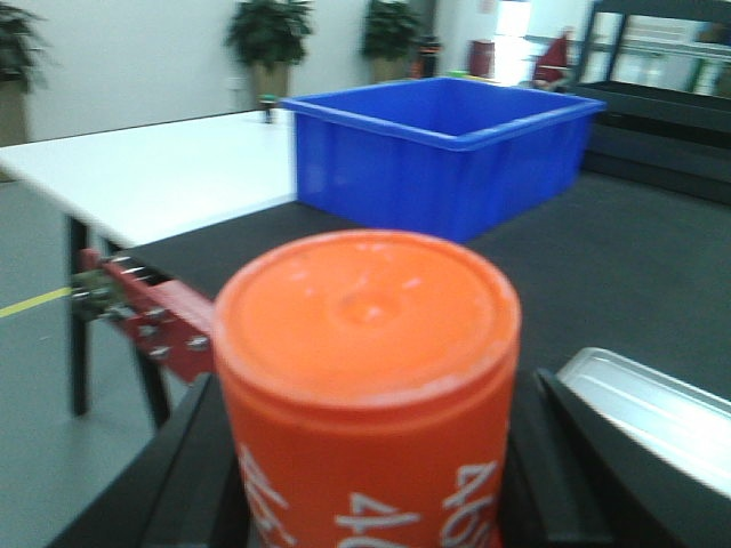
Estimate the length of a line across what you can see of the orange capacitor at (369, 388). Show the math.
Real size ~ 4.1 cm
Edges: (222, 388), (512, 388)
Apparent size = 512 - 222 = 290 px
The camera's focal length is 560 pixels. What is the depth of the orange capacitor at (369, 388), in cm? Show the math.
Distance = focal length * real size / apparent size = 560 * 4.1 / 290 = 7.9 cm
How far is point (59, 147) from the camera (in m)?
1.397
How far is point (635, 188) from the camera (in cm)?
108.1
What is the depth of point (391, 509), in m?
0.075
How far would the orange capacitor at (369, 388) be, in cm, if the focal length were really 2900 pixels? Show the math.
Distance = focal length * real size / apparent size = 2900 * 4.1 / 290 = 41.0 cm
